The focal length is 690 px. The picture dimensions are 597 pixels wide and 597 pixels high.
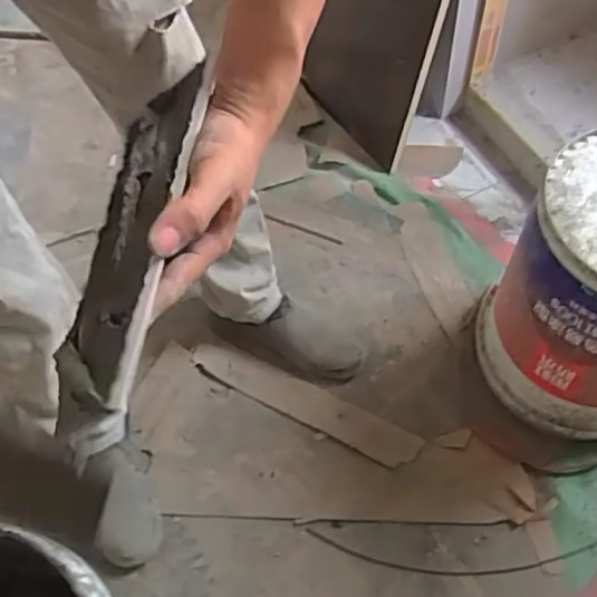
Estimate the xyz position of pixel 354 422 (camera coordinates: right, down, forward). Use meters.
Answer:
(0.089, 0.192, 1.048)

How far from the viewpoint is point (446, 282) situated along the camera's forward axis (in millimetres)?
1189

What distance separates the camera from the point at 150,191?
50.5cm

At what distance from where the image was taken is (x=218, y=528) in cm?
98.5

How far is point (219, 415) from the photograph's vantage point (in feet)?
3.538

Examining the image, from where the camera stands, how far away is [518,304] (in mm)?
911

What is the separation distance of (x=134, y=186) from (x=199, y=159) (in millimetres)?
53

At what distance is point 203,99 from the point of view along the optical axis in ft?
1.731

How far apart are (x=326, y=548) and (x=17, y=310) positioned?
52.0 cm

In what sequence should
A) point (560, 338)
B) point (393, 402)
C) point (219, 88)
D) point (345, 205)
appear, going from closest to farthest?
point (219, 88), point (560, 338), point (393, 402), point (345, 205)

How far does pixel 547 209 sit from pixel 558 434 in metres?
0.369

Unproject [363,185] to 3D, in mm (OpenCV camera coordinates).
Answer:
(126, -209, 1301)

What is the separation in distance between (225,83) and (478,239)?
0.814 metres

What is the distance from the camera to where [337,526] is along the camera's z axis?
97.4 cm

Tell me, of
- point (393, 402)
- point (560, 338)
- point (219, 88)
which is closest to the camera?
point (219, 88)

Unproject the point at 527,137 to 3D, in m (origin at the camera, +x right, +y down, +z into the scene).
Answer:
(0.430, -0.298, 1.272)

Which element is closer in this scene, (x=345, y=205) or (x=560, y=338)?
(x=560, y=338)

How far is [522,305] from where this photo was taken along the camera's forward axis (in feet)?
2.945

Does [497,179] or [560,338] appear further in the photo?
[497,179]

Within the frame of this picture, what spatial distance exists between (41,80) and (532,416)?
1.193 meters

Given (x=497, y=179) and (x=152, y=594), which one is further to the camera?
(x=497, y=179)

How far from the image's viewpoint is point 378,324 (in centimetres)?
116.5

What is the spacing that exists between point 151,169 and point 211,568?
0.644 metres
